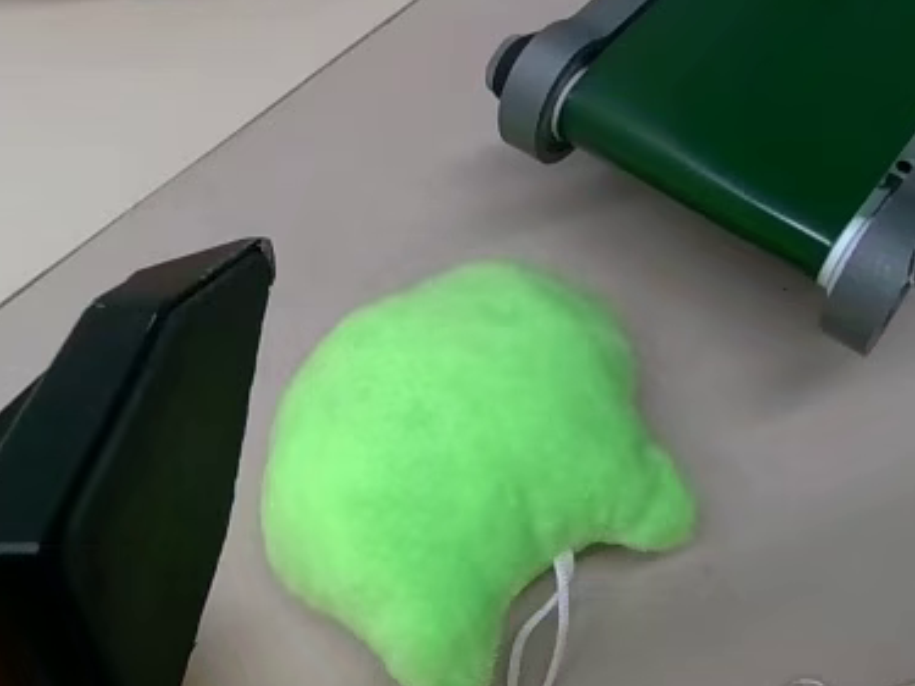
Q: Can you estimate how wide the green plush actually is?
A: Something like 0.096 meters.
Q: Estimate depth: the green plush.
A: Depth: 0.207 meters.
